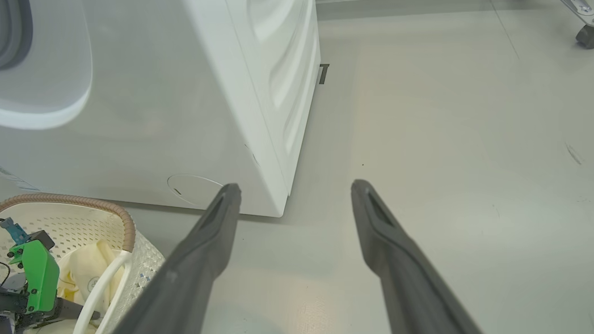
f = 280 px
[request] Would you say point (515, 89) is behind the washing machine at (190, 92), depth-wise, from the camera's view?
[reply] Yes
